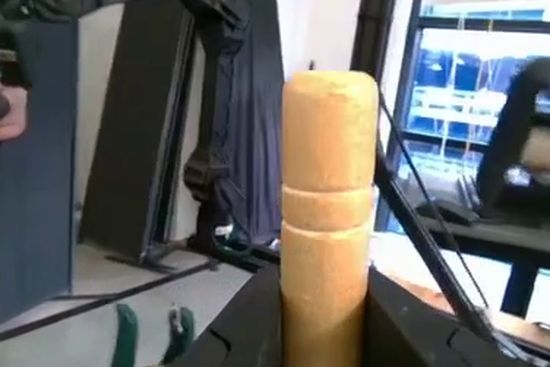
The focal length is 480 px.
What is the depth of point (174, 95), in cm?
266.9
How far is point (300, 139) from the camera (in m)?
0.083
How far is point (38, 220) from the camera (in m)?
2.027
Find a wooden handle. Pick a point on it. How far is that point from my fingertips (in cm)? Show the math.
Where the fingertips would meet: at (325, 285), depth ≈ 10.9 cm
Wooden handle: at (329, 97), depth ≈ 8.0 cm
Ahead = object depth - fingertip depth = 8.0 - 10.9 = -2.9 cm
Right of the fingertips ≈ -0.2 cm
Down from the fingertips ≈ -3.6 cm
Total distance = sqrt(ahead^2 + right^2 + down^2) = sqrt((-2.9)^2 + (-0.2)^2 + (-3.6)^2) = 4.6 cm
